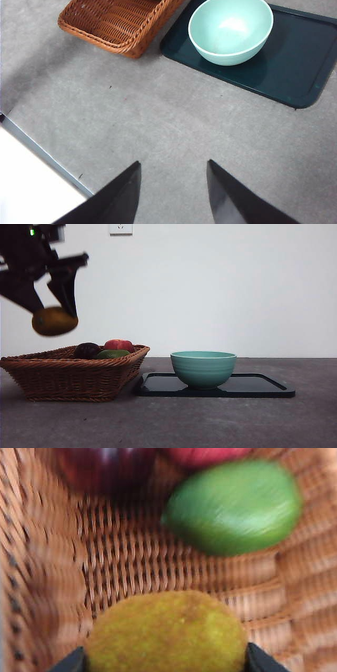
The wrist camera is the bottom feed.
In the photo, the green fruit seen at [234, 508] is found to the right of the gripper.
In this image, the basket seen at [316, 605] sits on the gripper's right.
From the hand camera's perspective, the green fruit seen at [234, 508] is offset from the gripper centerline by 2.3cm up.
